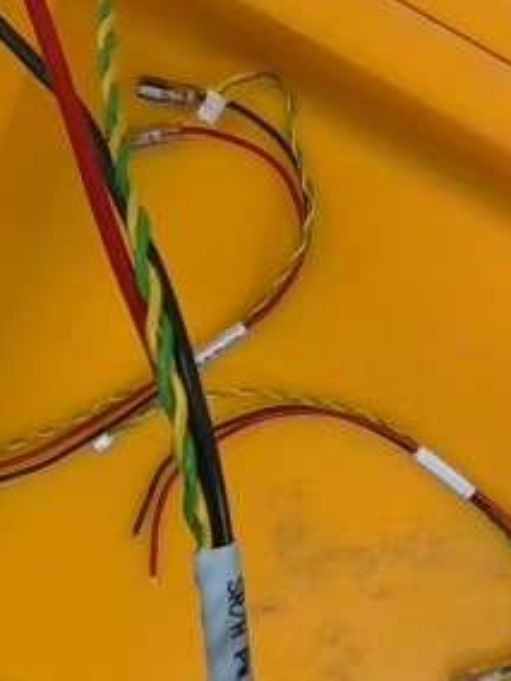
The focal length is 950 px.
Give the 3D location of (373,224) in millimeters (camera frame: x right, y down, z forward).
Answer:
(34, -34, 272)

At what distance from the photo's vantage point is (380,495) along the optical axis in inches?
11.72

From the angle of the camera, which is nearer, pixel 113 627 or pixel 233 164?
pixel 233 164

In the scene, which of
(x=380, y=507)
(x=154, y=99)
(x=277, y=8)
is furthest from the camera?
(x=380, y=507)

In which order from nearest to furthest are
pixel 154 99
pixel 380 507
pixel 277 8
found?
1. pixel 277 8
2. pixel 154 99
3. pixel 380 507

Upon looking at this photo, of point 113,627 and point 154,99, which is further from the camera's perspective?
point 113,627

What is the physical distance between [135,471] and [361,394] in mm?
74

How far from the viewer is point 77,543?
30.5cm

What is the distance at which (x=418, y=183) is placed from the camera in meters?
0.269

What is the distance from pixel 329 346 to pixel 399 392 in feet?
0.084

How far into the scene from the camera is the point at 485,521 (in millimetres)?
300

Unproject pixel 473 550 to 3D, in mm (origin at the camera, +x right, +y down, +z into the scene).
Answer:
(69, 67, 303)

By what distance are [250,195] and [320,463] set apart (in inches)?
3.38

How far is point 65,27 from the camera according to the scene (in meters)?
0.258

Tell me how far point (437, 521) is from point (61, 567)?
122mm

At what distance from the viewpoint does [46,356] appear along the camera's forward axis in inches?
11.26

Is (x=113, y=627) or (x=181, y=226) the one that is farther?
(x=113, y=627)

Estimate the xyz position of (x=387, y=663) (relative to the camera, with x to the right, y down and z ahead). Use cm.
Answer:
(4.4, 10.7, 31.6)

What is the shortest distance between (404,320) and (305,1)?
0.113 m

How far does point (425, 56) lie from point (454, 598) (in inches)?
7.21

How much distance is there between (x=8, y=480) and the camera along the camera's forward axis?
29.8 cm

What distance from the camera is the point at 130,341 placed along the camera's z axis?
11.19 inches

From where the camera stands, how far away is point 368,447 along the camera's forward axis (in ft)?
0.961
